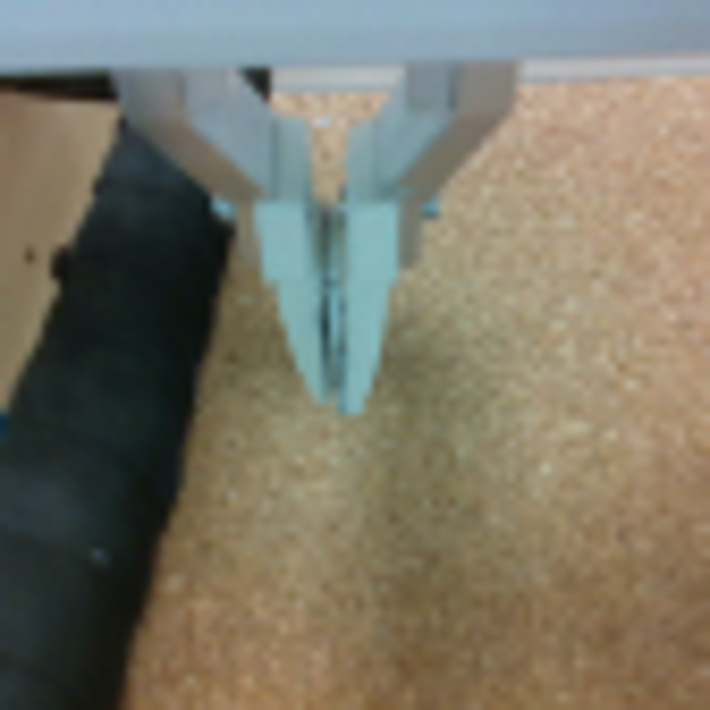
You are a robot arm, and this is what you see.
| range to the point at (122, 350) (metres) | 0.313 |
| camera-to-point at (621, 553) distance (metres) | 0.290 |
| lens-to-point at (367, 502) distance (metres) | 0.309 |
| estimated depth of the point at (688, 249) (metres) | 0.354 |
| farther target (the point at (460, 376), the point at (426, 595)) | point at (460, 376) |
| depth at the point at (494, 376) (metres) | 0.332 |
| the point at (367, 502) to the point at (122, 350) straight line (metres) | 0.101 |
